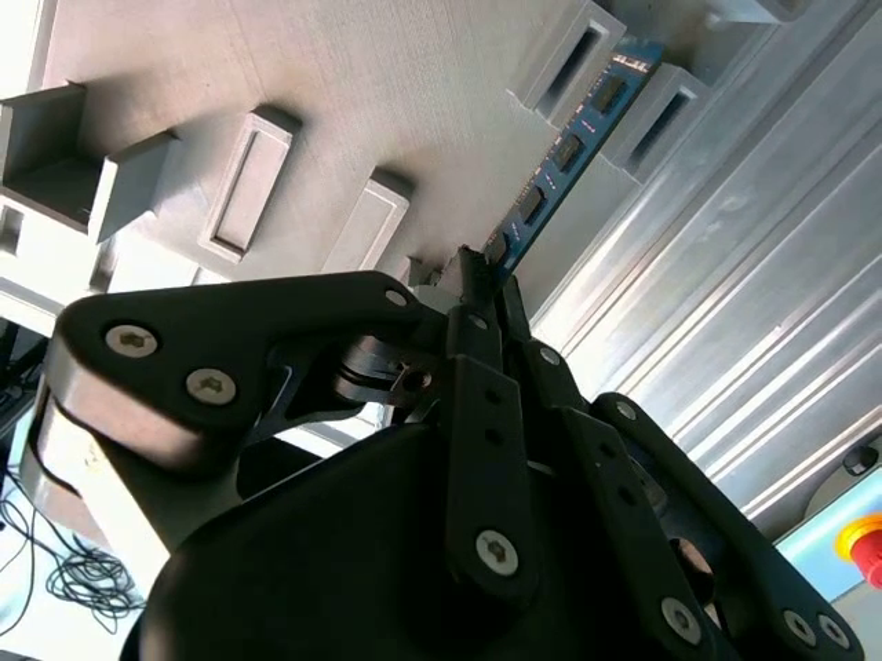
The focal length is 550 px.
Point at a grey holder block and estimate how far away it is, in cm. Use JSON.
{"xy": [265, 141], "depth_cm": 19.4}
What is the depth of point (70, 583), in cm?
153.8
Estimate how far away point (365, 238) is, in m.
0.21
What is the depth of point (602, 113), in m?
0.14
